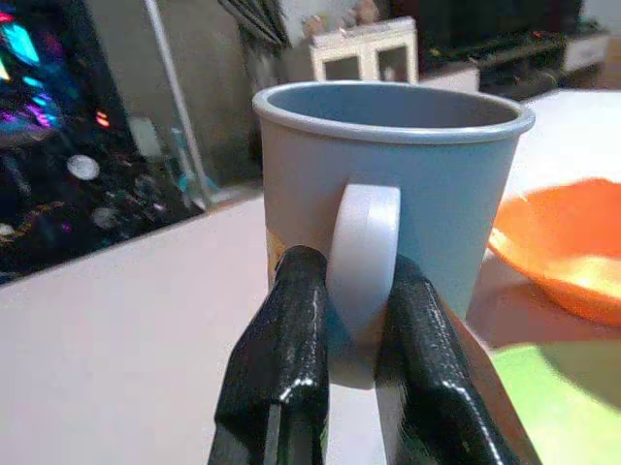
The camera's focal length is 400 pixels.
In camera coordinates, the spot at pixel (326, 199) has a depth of 98 mm.
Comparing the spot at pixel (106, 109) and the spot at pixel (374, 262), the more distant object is the spot at pixel (106, 109).
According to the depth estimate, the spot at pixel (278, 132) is 103 mm from the camera.
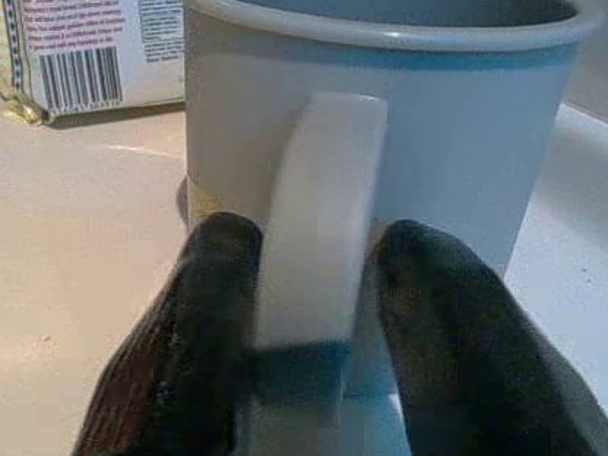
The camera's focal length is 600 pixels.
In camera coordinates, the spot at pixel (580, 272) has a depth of 168 mm.
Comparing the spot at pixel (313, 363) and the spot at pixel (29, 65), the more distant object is the spot at pixel (29, 65).
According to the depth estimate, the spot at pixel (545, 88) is 104 mm from the camera.
